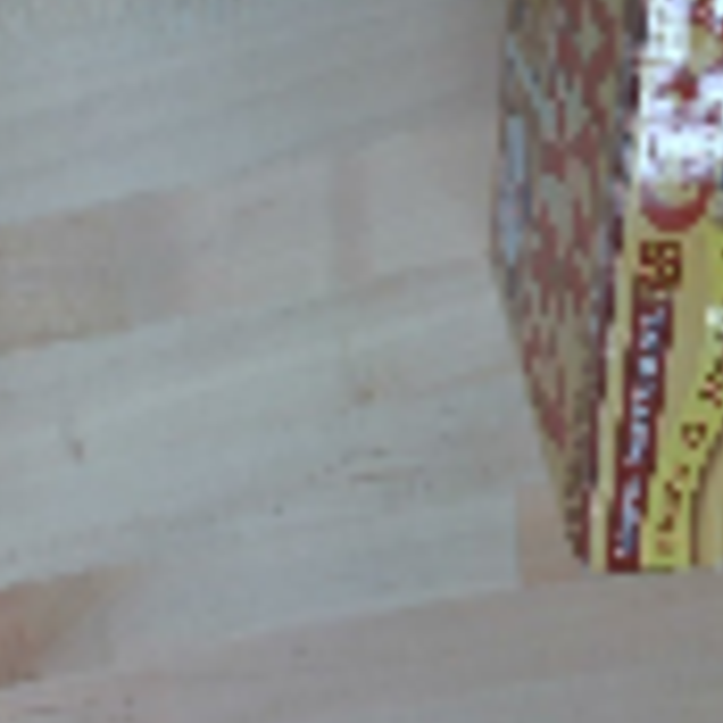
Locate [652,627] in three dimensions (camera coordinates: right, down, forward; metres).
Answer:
(0.117, 0.080, 0.425)

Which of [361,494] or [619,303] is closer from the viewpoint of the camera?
[619,303]

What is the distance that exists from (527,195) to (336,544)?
5.59 inches

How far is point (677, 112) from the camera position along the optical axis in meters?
0.224

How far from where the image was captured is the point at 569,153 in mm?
263

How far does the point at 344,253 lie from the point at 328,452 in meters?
0.061

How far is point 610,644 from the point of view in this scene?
0.425 metres

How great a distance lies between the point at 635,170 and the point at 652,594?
225 mm

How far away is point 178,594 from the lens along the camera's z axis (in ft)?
1.310

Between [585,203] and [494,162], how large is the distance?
0.095 metres

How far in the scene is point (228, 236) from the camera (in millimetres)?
348

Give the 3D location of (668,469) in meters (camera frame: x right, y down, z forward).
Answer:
(0.073, 0.019, 0.251)

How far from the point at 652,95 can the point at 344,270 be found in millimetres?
149

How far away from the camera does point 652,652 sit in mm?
429

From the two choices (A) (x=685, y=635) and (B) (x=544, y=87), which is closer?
(B) (x=544, y=87)

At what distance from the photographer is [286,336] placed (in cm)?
36.3

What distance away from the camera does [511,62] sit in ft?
1.046

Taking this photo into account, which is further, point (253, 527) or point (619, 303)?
point (253, 527)

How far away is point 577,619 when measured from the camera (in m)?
0.419

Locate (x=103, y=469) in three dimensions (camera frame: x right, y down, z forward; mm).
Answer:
(-96, 30, 377)

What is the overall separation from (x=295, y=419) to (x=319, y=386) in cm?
1.4
